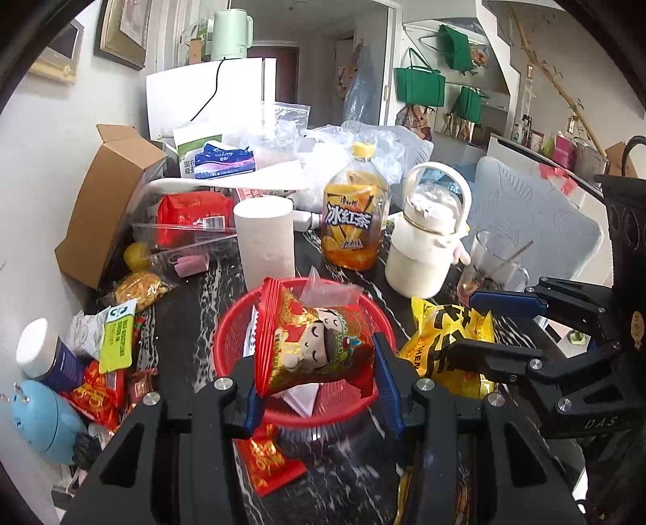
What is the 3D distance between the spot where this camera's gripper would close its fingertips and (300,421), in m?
0.09

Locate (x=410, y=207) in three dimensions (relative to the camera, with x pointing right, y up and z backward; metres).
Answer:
(0.114, 0.085, -0.296)

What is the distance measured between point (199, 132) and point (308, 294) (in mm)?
550

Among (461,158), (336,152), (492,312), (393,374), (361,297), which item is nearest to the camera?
(393,374)

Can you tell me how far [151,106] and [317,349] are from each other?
1013 millimetres

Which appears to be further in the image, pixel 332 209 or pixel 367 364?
pixel 332 209

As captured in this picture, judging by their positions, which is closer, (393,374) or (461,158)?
(393,374)

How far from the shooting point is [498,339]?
0.30 m

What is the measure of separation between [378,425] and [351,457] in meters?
0.04

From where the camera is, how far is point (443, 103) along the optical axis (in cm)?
151.9

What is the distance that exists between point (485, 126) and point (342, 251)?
13.767 feet

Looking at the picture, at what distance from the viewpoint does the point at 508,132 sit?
1.25 m

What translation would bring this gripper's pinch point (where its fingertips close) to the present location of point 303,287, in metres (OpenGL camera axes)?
(-0.021, 0.018, -0.167)

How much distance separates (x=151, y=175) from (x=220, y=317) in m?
0.29

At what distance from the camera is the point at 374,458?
0.617 feet

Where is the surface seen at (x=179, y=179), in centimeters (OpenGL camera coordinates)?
(-22.6, 14.9, -32.9)

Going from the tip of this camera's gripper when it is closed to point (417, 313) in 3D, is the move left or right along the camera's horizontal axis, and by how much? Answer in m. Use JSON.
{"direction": "right", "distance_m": 0.060}

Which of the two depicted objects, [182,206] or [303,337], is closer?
[303,337]

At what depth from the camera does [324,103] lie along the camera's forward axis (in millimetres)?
2629

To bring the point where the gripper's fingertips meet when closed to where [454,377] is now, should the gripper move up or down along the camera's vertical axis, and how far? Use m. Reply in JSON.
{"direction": "down", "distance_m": 0.021}

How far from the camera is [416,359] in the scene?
12.7 centimetres

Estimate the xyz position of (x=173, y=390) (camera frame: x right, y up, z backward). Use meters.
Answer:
(-0.170, -0.134, -0.225)

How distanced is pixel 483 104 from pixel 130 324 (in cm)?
457.2

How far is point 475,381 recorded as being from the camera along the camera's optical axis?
107 millimetres

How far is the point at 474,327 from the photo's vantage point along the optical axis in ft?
0.41

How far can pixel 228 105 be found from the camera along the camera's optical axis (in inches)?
28.22

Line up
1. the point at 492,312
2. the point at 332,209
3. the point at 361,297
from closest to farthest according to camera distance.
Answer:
the point at 492,312, the point at 361,297, the point at 332,209
